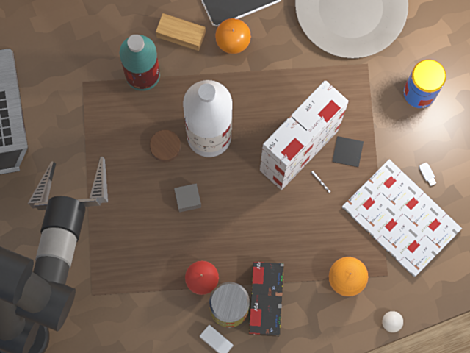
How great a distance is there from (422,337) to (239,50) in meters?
0.942

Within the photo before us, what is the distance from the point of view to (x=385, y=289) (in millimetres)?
2426

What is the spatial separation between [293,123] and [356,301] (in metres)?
0.393

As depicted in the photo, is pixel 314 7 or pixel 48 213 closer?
pixel 48 213

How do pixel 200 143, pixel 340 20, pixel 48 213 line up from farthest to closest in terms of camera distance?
1. pixel 340 20
2. pixel 200 143
3. pixel 48 213

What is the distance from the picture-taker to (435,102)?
8.221ft

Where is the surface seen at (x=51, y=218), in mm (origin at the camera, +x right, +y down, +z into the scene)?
(-317, 72, 2168)

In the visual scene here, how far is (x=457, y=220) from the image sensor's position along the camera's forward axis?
2.456 metres

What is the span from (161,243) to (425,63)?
0.614 metres

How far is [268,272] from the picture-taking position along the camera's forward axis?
2.391 metres

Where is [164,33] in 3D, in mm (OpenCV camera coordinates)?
(-139, -284, 2498)

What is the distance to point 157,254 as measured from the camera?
7.989 ft

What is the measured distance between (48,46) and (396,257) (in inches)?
31.89

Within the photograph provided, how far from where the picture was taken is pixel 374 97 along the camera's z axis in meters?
2.507

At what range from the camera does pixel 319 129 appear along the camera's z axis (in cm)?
226.3

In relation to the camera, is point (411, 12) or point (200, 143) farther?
point (411, 12)

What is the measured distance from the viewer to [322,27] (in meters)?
2.530
